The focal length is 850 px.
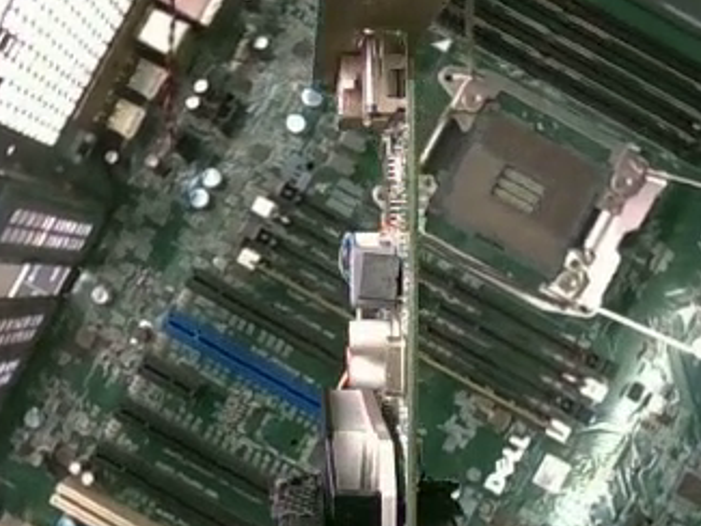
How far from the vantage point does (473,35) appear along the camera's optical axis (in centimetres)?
34.9

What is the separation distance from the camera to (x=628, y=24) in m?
0.35

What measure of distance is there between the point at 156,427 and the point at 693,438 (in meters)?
0.22

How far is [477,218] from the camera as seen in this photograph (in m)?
0.35

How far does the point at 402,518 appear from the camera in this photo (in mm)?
137

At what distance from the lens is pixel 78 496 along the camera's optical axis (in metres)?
0.33

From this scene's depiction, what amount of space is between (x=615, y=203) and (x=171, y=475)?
0.695ft

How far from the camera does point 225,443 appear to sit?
347mm

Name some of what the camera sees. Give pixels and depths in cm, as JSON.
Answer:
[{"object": "motherboard", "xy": [255, 274], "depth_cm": 34.7}, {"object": "CPU socket", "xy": [529, 186], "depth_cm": 34.9}]

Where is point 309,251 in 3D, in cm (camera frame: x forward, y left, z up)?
(34.7, 1.7, 0.5)

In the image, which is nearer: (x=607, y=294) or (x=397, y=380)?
(x=397, y=380)

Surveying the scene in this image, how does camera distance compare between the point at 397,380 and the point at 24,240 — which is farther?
the point at 24,240

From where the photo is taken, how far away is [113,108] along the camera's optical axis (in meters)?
0.33

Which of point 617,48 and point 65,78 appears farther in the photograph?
point 617,48

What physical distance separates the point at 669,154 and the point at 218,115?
0.605ft

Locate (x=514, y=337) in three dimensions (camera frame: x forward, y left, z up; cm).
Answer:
(34.7, -6.6, -3.0)

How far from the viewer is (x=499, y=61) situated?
351mm

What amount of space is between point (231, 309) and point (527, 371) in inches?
4.80
